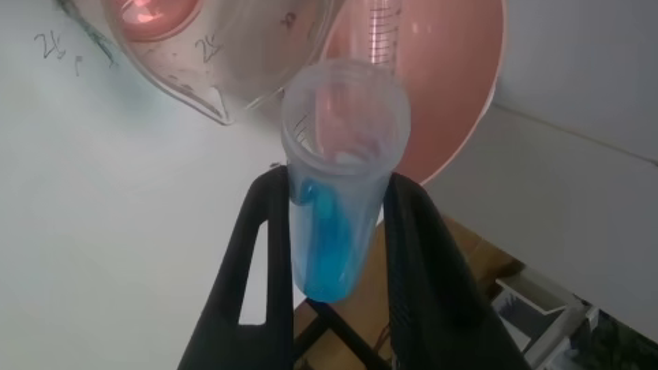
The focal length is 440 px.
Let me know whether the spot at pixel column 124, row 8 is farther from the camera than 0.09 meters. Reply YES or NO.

YES

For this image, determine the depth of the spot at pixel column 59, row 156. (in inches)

8.8 inches

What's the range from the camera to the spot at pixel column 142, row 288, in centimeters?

28.9 centimeters

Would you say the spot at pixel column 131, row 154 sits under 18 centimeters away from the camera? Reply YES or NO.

NO

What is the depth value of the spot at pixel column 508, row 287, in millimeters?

2345 millimeters

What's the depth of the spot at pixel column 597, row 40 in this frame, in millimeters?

328 millimeters

